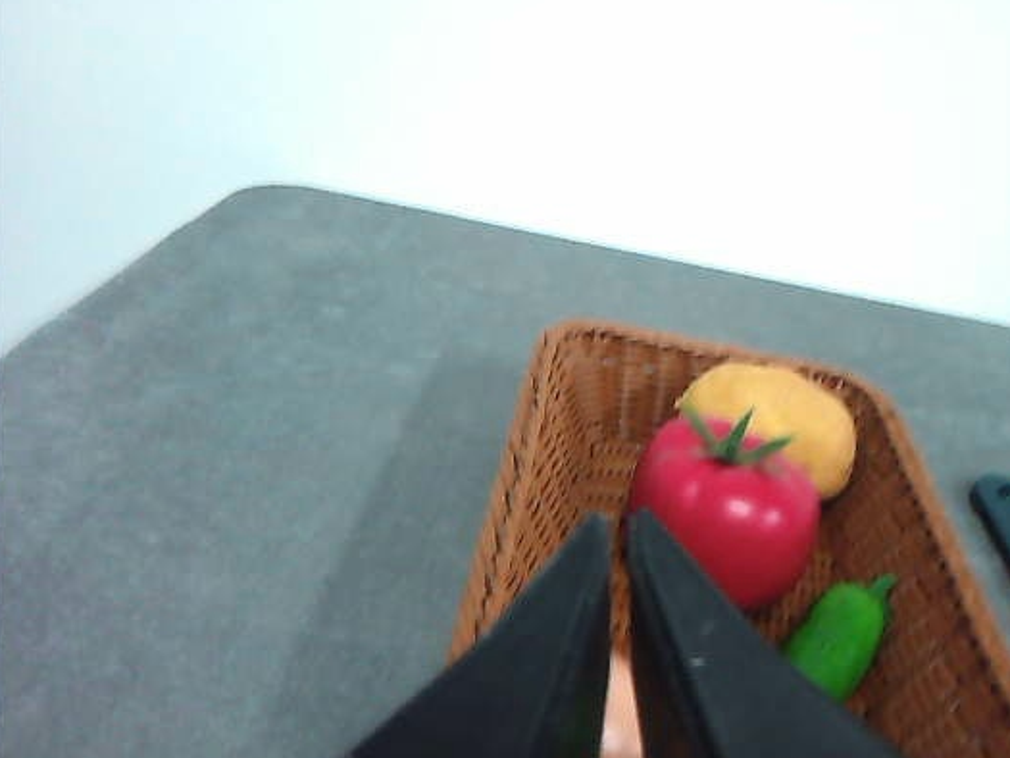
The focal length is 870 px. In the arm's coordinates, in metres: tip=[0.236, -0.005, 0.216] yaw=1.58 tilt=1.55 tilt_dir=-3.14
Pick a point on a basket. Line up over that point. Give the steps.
Basket: pixel (945, 693)
Spot straight below the gripper: below the picture
Offset right in the picture ≈ 0.146 m
Offset up in the picture ≈ 0.144 m
Picture right, in the arm's axes = (cos(yaw), sin(yaw)) = (cos(1.58), sin(1.58)) = (-0.009, 1.000)
Picture up, in the arm's axes = (-sin(yaw), cos(yaw)) = (-1.000, -0.009)
Move = offset right × picture right + offset up × picture up = 0.146 × (-0.009, 1.000) + 0.144 × (-1.000, -0.009) = (-0.145, 0.145) m
Goal = tip + move = (0.236, -0.005) + (-0.145, 0.145) = (0.091, 0.140) m
Length of the move = √((-0.145)² + 0.145²) = 0.205 m
Lined up before moving (within 0.02 m)? 0.205 ≥ 0.02, so no
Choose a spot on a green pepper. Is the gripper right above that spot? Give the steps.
Green pepper: pixel (833, 645)
Spot straight below the gripper: below the picture
Offset right in the picture ≈ 0.109 m
Offset up in the picture ≈ 0.162 m
Picture right, in the arm's axes = (cos(yaw), sin(yaw)) = (cos(1.58), sin(1.58)) = (-0.009, 1.000)
Picture up, in the arm's axes = (-sin(yaw), cos(yaw)) = (-1.000, -0.009)
Move = offset right × picture right + offset up × picture up = 0.109 × (-0.009, 1.000) + 0.162 × (-1.000, -0.009) = (-0.163, 0.108) m
Goal = tip + move = (0.236, -0.005) + (-0.163, 0.108) = (0.073, 0.103) m
Length of the move = √((-0.163)² + 0.108²) = 0.196 m
Lined up (within 0.02 m)? 0.196 ≥ 0.02, so no
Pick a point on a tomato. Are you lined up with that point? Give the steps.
Tomato: pixel (718, 485)
Spot straight below the gripper: below the picture
Offset right in the picture ≈ 0.059 m
Offset up in the picture ≈ 0.195 m
Picture right, in the arm's axes = (cos(yaw), sin(yaw)) = (cos(1.58), sin(1.58)) = (-0.009, 1.000)
Picture up, in the arm's axes = (-sin(yaw), cos(yaw)) = (-1.000, -0.009)
Move = offset right × picture right + offset up × picture up = 0.059 × (-0.009, 1.000) + 0.195 × (-1.000, -0.009) = (-0.196, 0.057) m
Goal = tip + move = (0.236, -0.005) + (-0.196, 0.057) = (0.040, 0.052) m
Length of the move = √((-0.196)² + 0.057²) = 0.204 m
Lined up (within 0.02 m)? 0.204 ≥ 0.02, so no
